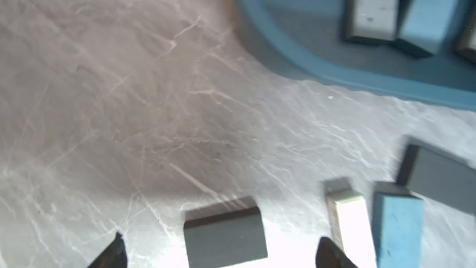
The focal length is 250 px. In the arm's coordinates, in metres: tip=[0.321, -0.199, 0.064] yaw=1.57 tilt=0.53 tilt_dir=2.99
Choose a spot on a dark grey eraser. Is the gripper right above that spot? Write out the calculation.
Dark grey eraser: pixel (224, 239)
Spot straight below the gripper: (216, 209)
Offset right in the picture ≈ 0.005 m
Offset up in the picture ≈ -0.015 m
Picture right, in the arm's axes = (cos(yaw), sin(yaw)) = (cos(1.57), sin(1.57)) = (0.001, 1.000)
Picture up, in the arm's axes = (-sin(yaw), cos(yaw)) = (-1.000, 0.001)
Move = offset right · picture right + offset up · picture up = 0.005 · (0.001, 1.000) + (-0.015) · (-1.000, 0.001) = (0.015, 0.005) m
New position = tip + move = (0.321, -0.199) + (0.015, 0.005) = (0.336, -0.194) m
Length of the move = √(0.015² + 0.005²) = 0.016 m
Lined up (within 0.02 m)? 0.016 < 0.02, so yes
